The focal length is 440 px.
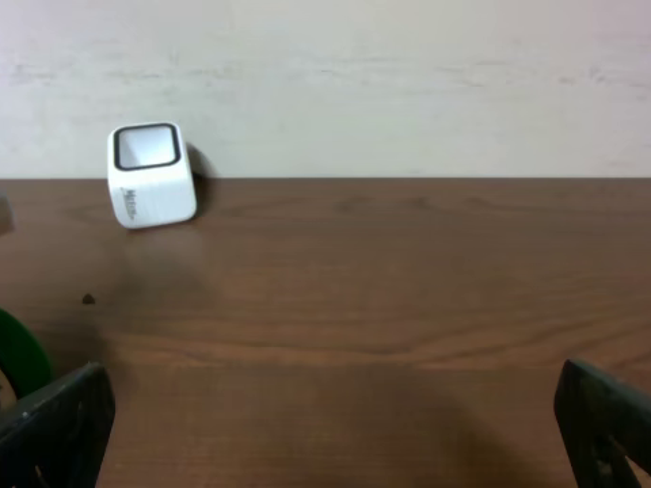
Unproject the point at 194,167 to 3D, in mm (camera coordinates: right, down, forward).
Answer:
(-181, -106, 609)

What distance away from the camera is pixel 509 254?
43.7cm

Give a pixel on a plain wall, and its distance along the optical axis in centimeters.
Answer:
(442, 82), 53.5 centimeters

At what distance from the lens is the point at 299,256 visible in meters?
0.44

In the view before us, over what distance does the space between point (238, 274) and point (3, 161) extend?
44.8 cm

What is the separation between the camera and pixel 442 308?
14.48 inches

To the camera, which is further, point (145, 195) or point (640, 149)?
point (640, 149)

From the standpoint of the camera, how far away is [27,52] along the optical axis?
1.775ft

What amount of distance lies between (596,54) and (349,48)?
0.955 ft

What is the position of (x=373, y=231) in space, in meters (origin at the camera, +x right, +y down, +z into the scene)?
(0.052, -0.014, 0.479)

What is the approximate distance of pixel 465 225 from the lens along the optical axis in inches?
19.17

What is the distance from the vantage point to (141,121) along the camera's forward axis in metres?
0.58

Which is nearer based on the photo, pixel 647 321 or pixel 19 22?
pixel 647 321

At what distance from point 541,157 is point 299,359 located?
448 mm

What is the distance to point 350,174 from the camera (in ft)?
1.98

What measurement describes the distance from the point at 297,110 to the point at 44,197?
1.147 feet

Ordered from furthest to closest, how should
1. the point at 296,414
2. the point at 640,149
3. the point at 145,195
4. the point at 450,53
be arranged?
the point at 640,149
the point at 450,53
the point at 145,195
the point at 296,414

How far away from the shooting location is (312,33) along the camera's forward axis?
0.51m
